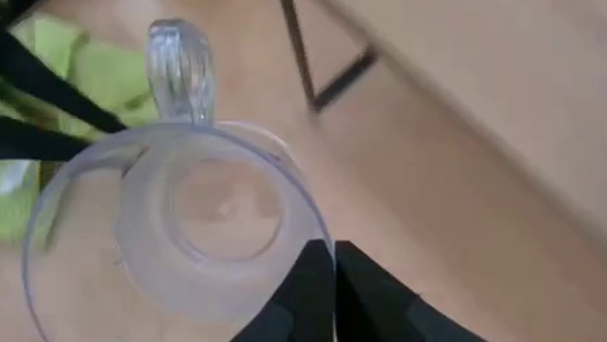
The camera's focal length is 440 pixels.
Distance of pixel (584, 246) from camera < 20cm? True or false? false
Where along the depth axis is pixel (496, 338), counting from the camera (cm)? 25.9cm
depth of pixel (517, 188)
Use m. 0.285m
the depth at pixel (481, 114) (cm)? 15.0cm
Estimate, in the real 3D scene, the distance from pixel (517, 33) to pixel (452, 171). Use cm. 14.7cm
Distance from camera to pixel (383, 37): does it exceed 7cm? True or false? true
